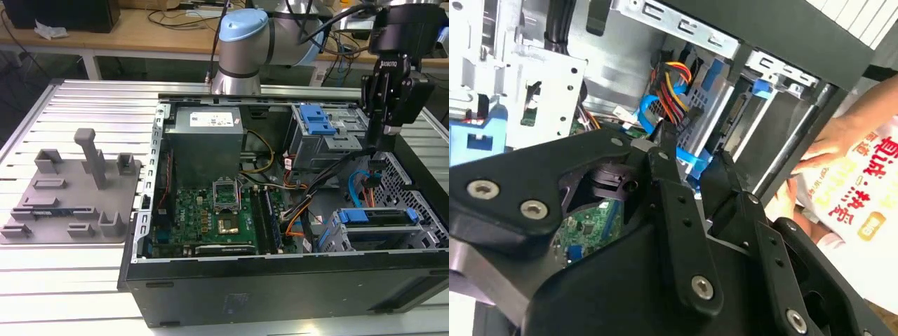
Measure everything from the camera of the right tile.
the red-printed bag near (863, 190) range from camera: 26.2 inches
deeper object, pixel (752, 306) vs pixel (542, 70): Pixel (542, 70)
farther from camera (pixel (528, 317) vs pixel (470, 29)): Pixel (470, 29)
depth reading for pixel (778, 88): 9.1 inches
pixel (753, 218) z-depth: 4.3 inches
